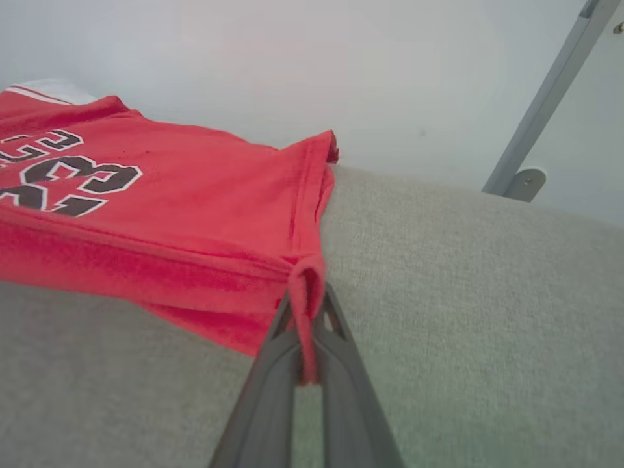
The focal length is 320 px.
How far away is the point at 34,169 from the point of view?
0.777ft

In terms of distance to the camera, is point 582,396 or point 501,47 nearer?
point 582,396

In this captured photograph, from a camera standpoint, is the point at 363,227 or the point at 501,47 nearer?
the point at 363,227

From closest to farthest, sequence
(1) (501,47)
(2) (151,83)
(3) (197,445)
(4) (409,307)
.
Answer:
(3) (197,445) < (4) (409,307) < (1) (501,47) < (2) (151,83)

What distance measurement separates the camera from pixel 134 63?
42.2 cm

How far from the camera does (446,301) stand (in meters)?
0.196

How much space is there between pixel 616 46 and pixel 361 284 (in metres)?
0.412

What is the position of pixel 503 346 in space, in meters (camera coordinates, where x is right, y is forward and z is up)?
(0.106, 0.180, -0.063)

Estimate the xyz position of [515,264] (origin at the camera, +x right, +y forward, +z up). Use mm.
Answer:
(141, 224, -21)

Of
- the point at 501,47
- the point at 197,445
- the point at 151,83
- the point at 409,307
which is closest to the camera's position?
the point at 197,445

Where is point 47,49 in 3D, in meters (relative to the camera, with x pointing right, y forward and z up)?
(-0.374, 0.429, 0.261)

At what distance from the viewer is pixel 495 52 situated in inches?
13.13

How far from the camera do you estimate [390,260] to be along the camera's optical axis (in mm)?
213

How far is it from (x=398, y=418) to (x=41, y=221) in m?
0.207

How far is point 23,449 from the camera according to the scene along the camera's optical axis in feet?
0.418

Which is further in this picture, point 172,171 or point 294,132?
point 294,132

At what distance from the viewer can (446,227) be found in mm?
243

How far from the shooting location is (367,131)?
0.432 m

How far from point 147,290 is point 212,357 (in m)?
0.047

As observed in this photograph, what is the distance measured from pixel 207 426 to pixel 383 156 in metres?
0.399

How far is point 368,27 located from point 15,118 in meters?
0.355

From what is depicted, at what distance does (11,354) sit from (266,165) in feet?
0.637

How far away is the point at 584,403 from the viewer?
162mm
